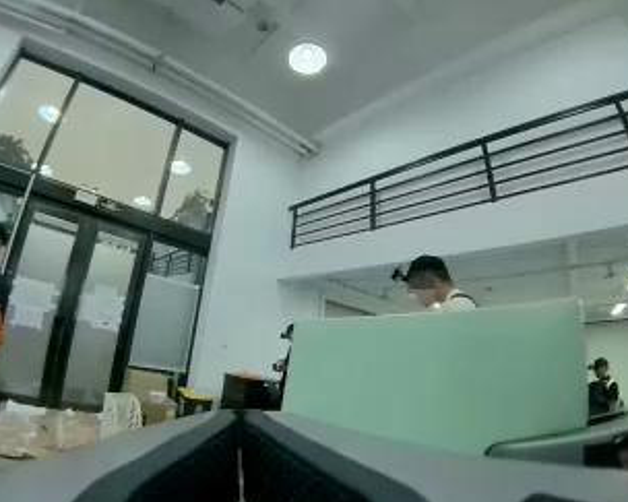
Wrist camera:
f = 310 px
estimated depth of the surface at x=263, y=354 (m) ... 4.3
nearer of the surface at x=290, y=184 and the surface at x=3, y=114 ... surface at x=3, y=114
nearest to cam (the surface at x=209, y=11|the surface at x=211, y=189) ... surface at x=209, y=11
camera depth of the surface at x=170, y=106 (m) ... 3.8
